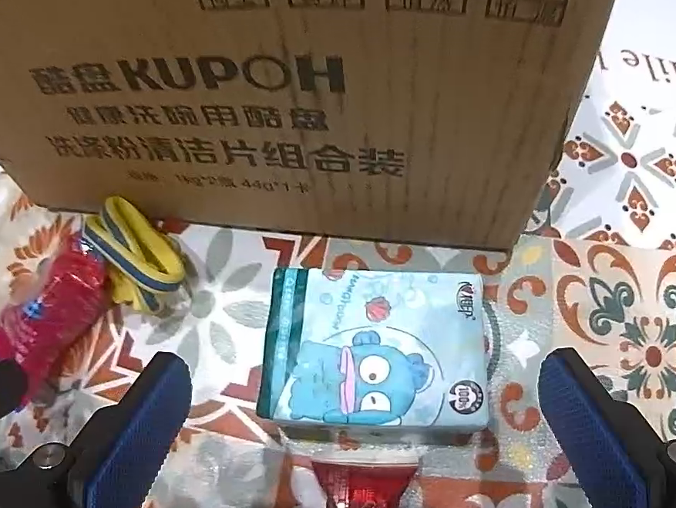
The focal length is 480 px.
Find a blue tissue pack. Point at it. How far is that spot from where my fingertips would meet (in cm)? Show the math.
Where the fingertips would meet: pixel (366, 354), depth ≈ 12.9 cm
Blue tissue pack: pixel (361, 347), depth ≈ 14.2 cm
Forward = object depth - fingertip depth = 14.2 - 12.9 = 1.3 cm
Right of the fingertips ≈ -0.1 cm
Down from the fingertips ≈ 0.2 cm
Total distance = √(forward² + right² + down²) = √(1.3² + (-0.1)² + 0.2²) = 1.3 cm
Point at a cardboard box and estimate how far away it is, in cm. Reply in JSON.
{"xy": [331, 2], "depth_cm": 9.4}
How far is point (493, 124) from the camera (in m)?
0.120
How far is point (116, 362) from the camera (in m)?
0.169
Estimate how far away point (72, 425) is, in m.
0.155
